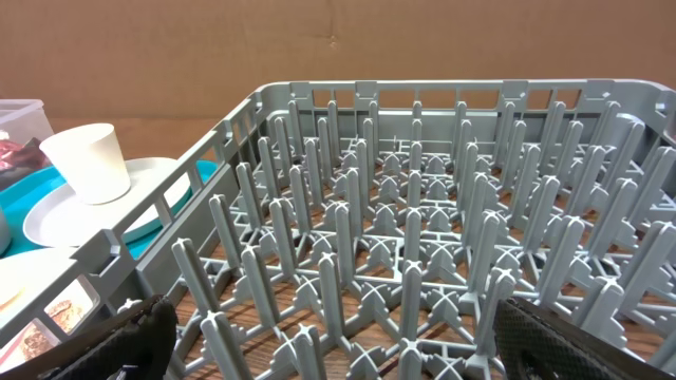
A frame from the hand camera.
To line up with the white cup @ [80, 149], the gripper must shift left.
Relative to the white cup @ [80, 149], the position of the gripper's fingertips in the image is lower.
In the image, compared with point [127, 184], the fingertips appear lower.
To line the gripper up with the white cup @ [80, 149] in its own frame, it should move 29 cm to the left and 5 cm down.
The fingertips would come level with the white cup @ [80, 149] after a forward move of 30 cm.
